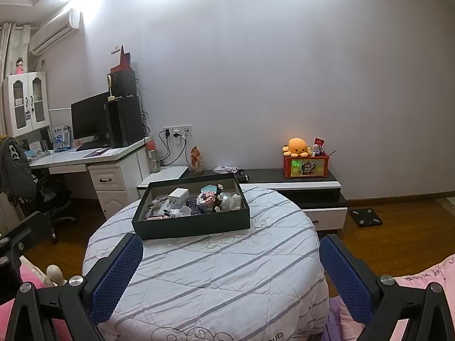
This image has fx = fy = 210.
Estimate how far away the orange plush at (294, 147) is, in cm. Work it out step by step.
True size ≈ 19.8 cm
Endpoints: (282, 148), (309, 147)
Size in the image = √((309 - 282)² + (148 - 147)²) = 27 px
Depth = focal length × true size / size in the image = 210 × 19.8 / 27 = 154.0 cm
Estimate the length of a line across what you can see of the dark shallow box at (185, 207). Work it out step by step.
True size ≈ 29.3 cm
Endpoints: (134, 214), (245, 199)
Size in the image = √((245 - 134)² + (214 - 199)²) = 112 px
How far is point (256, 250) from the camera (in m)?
0.418
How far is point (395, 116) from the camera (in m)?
1.405
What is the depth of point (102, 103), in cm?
150.5
